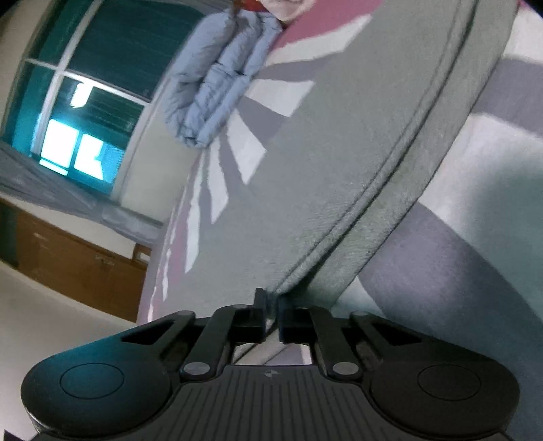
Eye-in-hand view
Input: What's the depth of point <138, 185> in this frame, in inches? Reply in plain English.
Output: Seen from the camera, point <138, 185> lies at a depth of 65.1 in.
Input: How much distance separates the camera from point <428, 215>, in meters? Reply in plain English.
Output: Point <428, 215> appears at a camera distance of 0.094 m.
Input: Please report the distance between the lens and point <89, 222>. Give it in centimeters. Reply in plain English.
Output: Point <89, 222> is at a depth of 163.6 cm.
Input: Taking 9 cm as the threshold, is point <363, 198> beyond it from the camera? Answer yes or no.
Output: yes
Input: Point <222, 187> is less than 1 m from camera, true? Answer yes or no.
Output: yes
